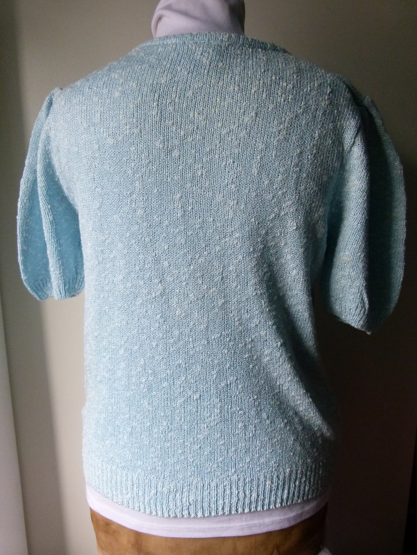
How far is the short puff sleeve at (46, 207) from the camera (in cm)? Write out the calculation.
Endpoints: (50, 94), (73, 297)
True span ~ 29.2 cm
Apparent span = sqrt((73 - 50)**2 + (297 - 94)**2) = 204 px
Focal length ~ 400 px
Distance from the camera = focal length * true span / apparent span = 400 * 29.2 / 204 = 57.3 cm
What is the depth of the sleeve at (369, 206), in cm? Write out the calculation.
Endpoints: (369, 99), (349, 325)
True span ~ 30.9 cm
Apparent span = sqrt((369 - 349)**2 + (325 - 99)**2) = 227 px
Distance from the camera = focal length * true span / apparent span = 400 * 30.9 / 227 = 54.4 cm
